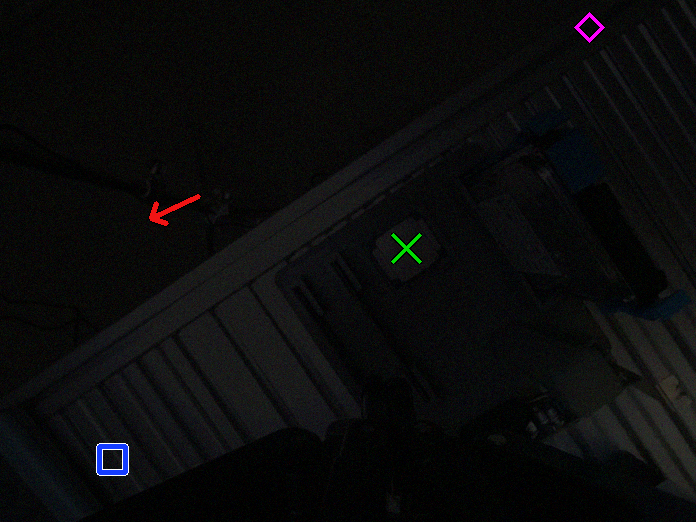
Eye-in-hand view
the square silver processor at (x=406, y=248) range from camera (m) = 0.34
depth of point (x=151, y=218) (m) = 1.23
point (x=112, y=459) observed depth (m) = 0.37
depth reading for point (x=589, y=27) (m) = 0.37
